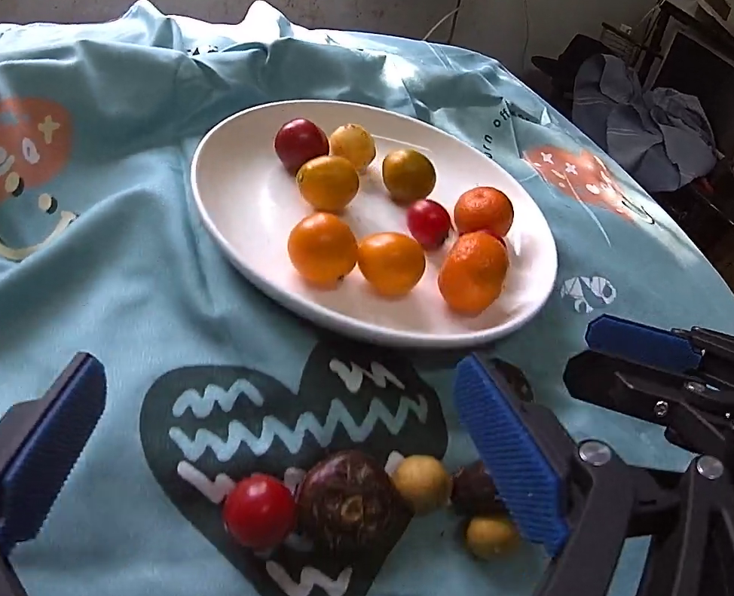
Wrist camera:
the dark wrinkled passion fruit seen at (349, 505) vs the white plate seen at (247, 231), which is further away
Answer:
I'd go with the white plate.
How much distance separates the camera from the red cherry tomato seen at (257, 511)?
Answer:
It's 15.6 cm away.
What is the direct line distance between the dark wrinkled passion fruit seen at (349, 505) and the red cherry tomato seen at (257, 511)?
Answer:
Roughly 3.7 cm in a straight line.
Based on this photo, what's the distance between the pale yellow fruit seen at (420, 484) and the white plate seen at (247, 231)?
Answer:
The distance is about 17.6 cm.
